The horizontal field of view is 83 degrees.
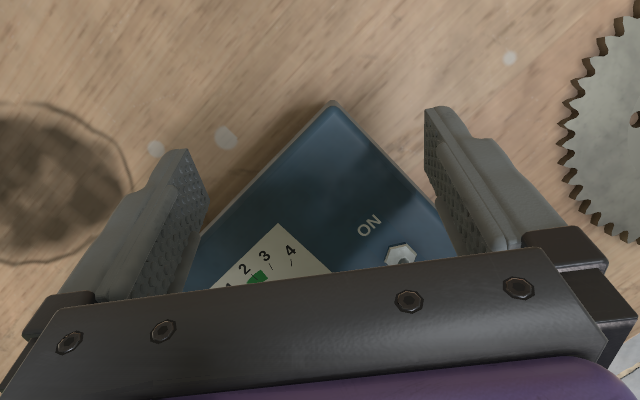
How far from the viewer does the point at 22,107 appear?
9.10 inches

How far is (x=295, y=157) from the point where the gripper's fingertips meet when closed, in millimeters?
14

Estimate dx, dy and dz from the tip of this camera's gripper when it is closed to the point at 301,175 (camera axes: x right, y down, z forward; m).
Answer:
(-0.004, 0.006, 0.015)

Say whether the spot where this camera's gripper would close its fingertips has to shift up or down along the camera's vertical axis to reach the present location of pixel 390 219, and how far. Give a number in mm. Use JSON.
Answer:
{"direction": "down", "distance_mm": 27}

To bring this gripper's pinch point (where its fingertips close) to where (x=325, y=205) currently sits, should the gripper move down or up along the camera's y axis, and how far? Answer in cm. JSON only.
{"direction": "down", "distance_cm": 2.0}

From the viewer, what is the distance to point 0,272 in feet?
0.881

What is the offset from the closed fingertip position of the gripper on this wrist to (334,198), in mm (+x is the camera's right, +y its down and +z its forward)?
(11, 17, 17)

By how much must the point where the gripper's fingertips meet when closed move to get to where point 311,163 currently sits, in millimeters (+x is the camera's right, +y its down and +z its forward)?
(1, 1, 13)

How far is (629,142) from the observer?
0.720 ft

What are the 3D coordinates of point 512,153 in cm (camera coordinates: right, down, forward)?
(12.2, -3.0, 23.1)

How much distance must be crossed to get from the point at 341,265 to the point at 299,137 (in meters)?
0.066

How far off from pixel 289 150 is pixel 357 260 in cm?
6.3

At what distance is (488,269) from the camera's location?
63 mm

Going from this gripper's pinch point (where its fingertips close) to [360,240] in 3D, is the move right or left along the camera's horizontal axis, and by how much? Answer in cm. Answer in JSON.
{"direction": "right", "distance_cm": 2.4}

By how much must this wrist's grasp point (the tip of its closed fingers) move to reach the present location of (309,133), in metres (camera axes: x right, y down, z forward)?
(0.000, -0.012, 0.009)

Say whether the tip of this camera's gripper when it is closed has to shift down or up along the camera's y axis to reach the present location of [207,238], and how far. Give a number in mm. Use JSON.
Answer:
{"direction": "down", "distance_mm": 36}

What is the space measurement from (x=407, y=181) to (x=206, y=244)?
4.01 inches

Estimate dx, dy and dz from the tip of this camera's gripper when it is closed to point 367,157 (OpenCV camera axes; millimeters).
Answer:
(26, -2, 11)

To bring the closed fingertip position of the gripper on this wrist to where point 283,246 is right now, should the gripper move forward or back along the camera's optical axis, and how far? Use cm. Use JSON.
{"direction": "forward", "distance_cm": 2.5}

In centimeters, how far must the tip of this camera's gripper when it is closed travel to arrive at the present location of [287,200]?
2.8
